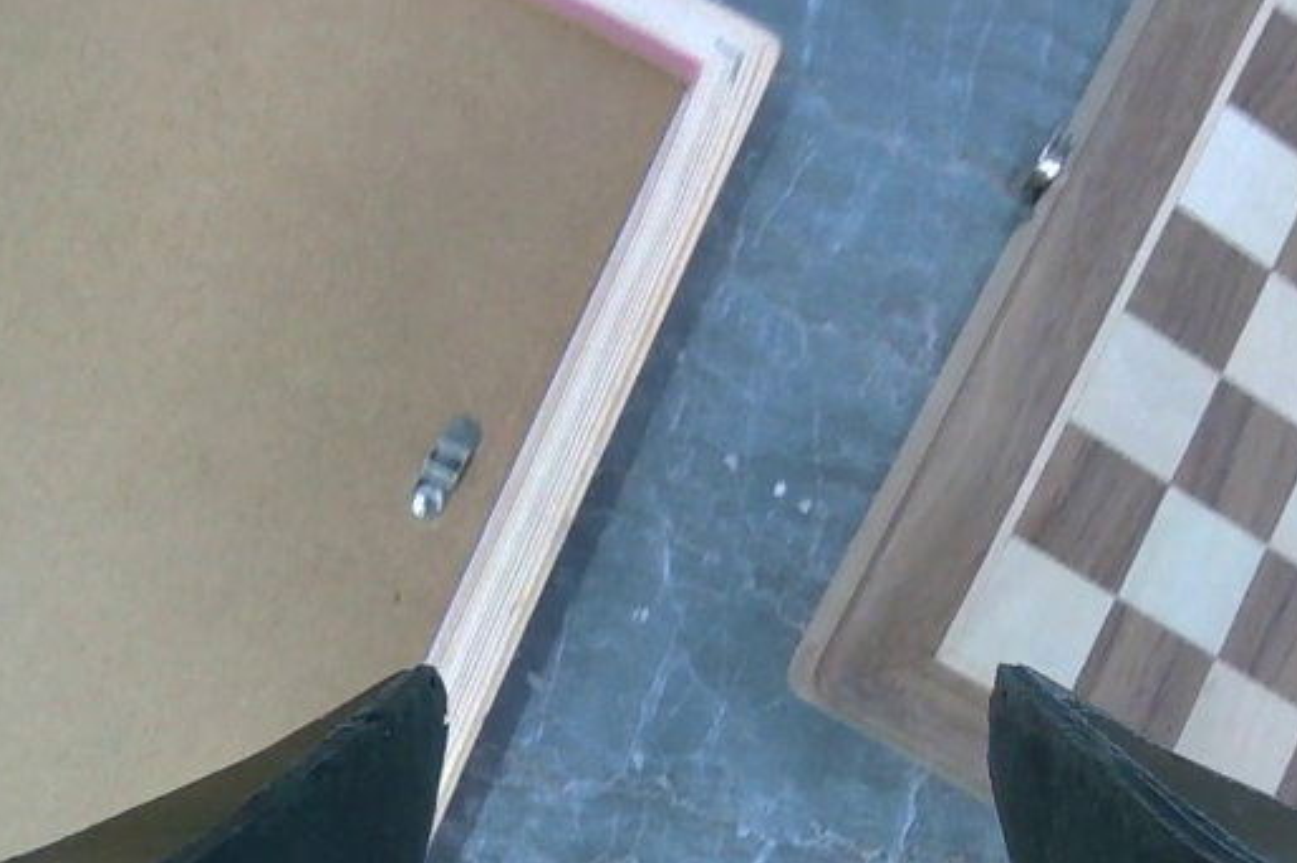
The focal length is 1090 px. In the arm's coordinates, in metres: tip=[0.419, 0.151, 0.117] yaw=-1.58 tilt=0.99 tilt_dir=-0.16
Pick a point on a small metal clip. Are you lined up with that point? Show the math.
Small metal clip: at (455, 445)
Spot straight below the gripper: (614, 675)
Offset right in the picture ≈ -0.036 m
Offset up in the picture ≈ 0.051 m
Picture right, in the arm's axes = (cos(yaw), sin(yaw)) = (cos(-1.58), sin(-1.58)) = (-0.009, -1.000)
Picture up, in the arm's axes = (-sin(yaw), cos(yaw)) = (1.000, -0.009)
Move = offset right × picture right + offset up × picture up = -0.036 × (-0.009, -1.000) + 0.051 × (1.000, -0.009) = (0.051, 0.036) m
New position = tip + move = (0.419, 0.151) + (0.051, 0.036) = (0.470, 0.187) m
Distance to move = √(0.051² + 0.036²) = 0.062 m
Lined up (within 0.02 m)? 0.062 ≥ 0.02, so no
